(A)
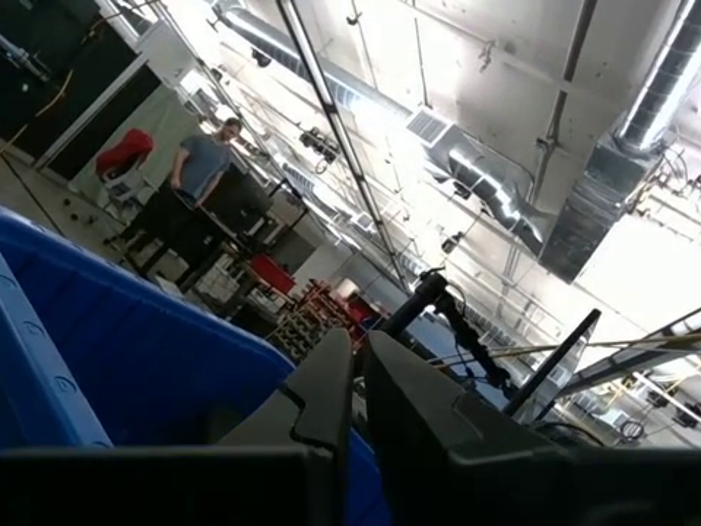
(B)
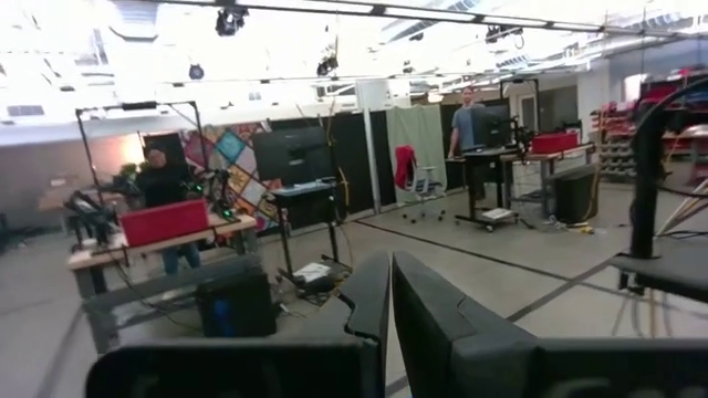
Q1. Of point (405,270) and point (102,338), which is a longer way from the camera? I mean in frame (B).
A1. point (102,338)

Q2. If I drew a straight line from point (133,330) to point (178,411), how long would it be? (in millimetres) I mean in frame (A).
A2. 135

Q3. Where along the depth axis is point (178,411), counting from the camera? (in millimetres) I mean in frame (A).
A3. 449

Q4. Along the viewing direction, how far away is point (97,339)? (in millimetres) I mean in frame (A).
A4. 326

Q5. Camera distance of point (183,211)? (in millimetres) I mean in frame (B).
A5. 2503

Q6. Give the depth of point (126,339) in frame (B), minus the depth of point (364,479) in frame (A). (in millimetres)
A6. 2242

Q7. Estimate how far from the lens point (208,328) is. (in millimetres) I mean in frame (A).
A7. 425

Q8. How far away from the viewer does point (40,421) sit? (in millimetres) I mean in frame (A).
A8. 147

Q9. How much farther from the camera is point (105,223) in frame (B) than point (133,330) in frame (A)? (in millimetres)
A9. 2201

